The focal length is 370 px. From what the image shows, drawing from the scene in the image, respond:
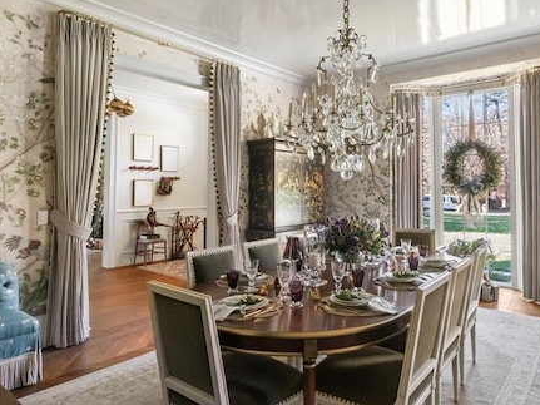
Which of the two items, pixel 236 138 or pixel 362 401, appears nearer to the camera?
pixel 362 401

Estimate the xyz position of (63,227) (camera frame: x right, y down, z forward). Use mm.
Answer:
(-1773, 219, 3530)

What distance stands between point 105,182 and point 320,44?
15.1 feet

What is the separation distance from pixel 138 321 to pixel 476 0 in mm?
4540

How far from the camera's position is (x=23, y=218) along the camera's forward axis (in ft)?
11.4

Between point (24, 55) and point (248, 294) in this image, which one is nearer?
point (248, 294)

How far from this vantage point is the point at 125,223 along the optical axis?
7167mm

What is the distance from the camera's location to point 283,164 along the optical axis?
504 cm

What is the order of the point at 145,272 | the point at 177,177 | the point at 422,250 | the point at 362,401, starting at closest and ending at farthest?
the point at 362,401, the point at 422,250, the point at 145,272, the point at 177,177

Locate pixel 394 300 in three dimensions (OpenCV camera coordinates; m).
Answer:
(0.70, 0.55, 2.03)

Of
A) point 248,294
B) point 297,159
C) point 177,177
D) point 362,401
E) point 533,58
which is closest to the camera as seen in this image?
point 362,401

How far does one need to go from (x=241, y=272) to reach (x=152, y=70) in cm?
274

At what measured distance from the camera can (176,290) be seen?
1.64m

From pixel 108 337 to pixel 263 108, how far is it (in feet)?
11.1

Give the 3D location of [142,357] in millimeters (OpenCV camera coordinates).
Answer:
(-1032, 1284, 3260)

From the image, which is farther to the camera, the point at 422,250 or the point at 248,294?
the point at 422,250

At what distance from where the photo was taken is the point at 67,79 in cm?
350

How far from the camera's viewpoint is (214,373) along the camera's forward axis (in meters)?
1.56

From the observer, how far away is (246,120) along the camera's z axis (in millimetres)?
5162

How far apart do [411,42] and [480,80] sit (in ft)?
4.40

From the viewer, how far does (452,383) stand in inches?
97.6

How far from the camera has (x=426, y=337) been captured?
5.65 ft

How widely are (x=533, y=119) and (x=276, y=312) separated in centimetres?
413
